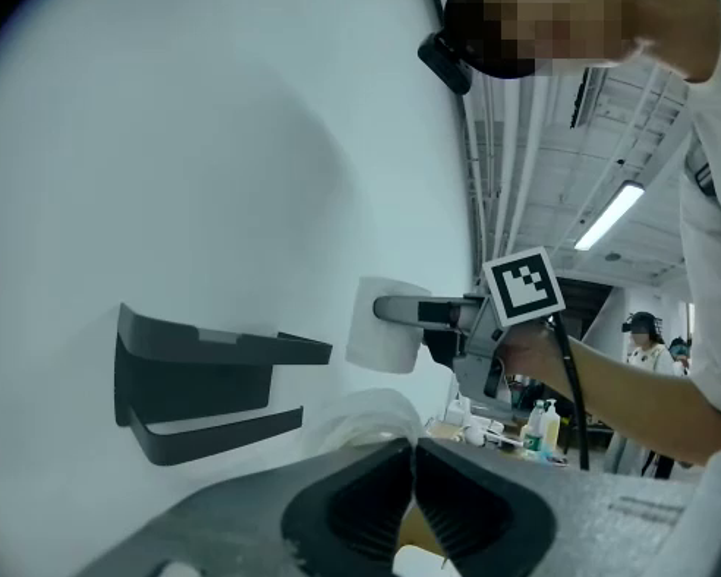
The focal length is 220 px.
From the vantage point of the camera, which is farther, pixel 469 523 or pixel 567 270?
pixel 567 270

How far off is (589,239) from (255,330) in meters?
2.878

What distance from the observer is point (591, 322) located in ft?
7.825

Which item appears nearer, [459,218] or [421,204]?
[421,204]

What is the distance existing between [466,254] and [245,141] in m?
2.121

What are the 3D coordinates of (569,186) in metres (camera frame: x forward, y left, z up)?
(1.441, -1.839, 1.036)

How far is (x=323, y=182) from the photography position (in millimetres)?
327

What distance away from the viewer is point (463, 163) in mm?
1413

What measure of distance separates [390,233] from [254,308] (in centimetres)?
38.1

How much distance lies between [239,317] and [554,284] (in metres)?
0.317

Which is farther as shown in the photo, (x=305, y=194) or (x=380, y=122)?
(x=380, y=122)

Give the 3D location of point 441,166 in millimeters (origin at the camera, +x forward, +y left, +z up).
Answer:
(908, -342, 562)

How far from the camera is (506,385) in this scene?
187 millimetres

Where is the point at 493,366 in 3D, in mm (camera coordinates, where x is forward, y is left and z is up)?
(189, -134, -78)

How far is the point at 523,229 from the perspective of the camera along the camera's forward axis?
2.227 metres

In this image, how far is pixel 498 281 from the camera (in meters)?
0.172

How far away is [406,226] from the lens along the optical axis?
62.6 centimetres

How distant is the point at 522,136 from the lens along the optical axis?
3.831ft

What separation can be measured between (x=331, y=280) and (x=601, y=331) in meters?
4.021

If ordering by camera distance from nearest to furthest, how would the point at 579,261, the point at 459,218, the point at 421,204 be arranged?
the point at 421,204
the point at 459,218
the point at 579,261

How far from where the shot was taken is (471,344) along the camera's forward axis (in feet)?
0.603

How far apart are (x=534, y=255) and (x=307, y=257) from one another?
0.276 meters

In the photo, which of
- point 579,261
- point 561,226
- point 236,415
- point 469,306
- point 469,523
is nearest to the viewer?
point 469,523
